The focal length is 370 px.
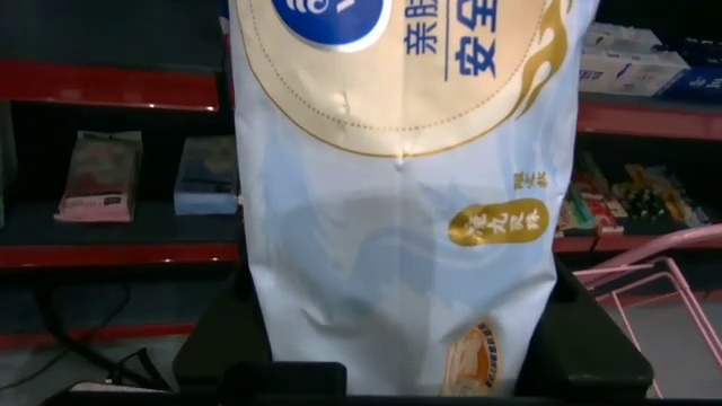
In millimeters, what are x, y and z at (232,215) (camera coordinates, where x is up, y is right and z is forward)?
(-25, -256, 759)

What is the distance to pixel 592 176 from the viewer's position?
0.982m

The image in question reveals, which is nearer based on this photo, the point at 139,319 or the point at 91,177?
the point at 91,177

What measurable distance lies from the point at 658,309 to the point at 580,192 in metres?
0.794

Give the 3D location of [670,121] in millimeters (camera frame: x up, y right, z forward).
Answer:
(121, 457, 529)

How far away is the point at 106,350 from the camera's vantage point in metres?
1.035

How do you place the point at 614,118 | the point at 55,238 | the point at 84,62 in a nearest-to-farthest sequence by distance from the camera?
the point at 84,62 < the point at 614,118 < the point at 55,238

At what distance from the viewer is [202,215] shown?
751mm

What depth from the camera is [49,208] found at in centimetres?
71.1

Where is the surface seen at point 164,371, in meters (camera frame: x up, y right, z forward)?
(-0.471, -0.541, 1.030)

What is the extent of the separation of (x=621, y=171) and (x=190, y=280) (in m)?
1.256

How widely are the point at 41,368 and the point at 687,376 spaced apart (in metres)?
2.019

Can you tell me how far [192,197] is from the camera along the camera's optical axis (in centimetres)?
73.0

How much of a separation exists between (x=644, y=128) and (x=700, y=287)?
43.16 inches

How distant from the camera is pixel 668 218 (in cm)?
94.6

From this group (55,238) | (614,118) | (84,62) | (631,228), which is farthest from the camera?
(631,228)

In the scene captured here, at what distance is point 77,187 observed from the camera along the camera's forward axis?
69.9 centimetres

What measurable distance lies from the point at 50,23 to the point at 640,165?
4.310ft

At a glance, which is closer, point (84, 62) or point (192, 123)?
point (84, 62)

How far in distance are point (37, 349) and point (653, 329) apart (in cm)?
198.5

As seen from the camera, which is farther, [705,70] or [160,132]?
[160,132]

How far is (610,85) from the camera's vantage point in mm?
495

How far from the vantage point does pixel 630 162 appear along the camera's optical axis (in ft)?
3.420
